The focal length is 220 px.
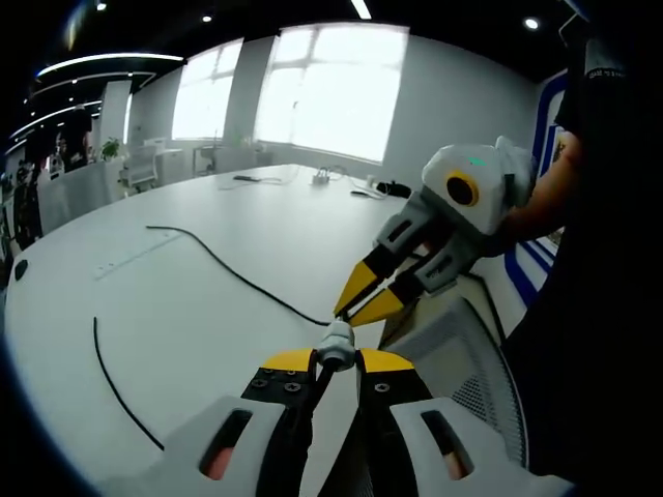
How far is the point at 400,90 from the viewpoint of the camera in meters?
1.889

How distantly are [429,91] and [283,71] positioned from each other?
1.989m

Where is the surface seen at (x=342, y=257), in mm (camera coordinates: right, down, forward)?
(20, 16, 592)

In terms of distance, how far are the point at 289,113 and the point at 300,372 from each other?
3139 mm

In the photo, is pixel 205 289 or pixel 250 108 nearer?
pixel 205 289

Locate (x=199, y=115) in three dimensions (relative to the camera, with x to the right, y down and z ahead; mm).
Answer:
(-2515, -2527, 2915)

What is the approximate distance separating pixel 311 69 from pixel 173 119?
3.356 meters

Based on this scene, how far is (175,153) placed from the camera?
8.327 ft

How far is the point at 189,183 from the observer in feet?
3.210

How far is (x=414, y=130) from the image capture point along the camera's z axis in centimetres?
203.2

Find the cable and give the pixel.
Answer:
[230,270]

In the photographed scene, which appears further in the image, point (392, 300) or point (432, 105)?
point (432, 105)

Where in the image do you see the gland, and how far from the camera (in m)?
(336,342), 0.117 m

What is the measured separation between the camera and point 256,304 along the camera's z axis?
0.373 meters

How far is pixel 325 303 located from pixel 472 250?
30.7cm

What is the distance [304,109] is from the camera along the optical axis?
7.937ft

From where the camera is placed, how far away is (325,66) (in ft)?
6.812

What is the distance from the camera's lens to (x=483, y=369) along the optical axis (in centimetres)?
16.1

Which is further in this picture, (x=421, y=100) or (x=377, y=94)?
(x=377, y=94)
